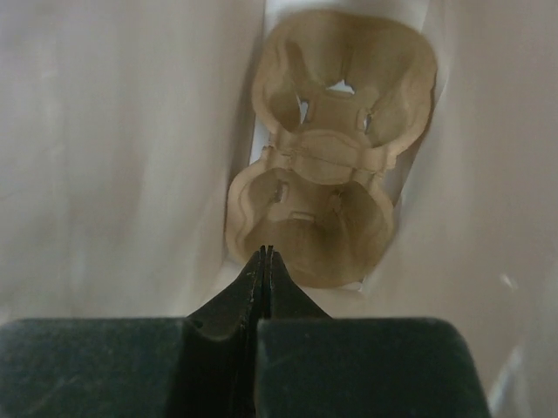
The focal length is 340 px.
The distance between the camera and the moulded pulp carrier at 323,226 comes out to 0.272 meters.
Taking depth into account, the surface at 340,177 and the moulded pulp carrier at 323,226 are 0.080 meters apart.
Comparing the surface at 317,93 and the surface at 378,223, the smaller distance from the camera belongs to the surface at 378,223.
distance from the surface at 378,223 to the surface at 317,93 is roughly 0.109 meters
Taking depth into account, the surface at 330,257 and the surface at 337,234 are 0.019 meters apart.
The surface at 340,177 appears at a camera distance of 0.200 meters.
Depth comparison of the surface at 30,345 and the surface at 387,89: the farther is the surface at 387,89.
